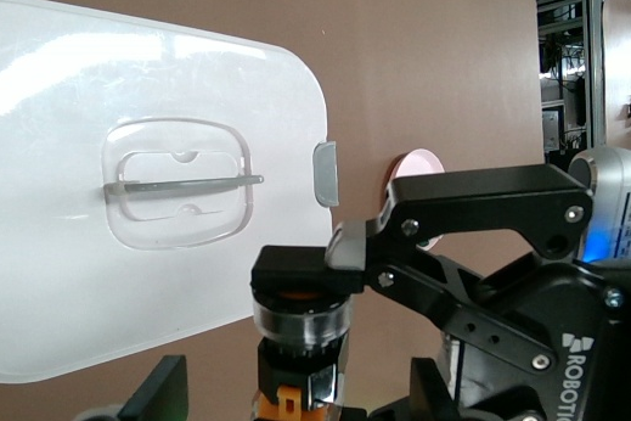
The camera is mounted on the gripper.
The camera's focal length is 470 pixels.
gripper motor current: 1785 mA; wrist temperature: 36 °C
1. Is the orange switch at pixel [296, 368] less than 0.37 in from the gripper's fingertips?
No
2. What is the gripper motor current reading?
The gripper motor current is 1785 mA.
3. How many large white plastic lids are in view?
There is one large white plastic lid.
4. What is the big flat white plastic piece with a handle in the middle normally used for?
Covering
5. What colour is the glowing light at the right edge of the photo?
Bright blue
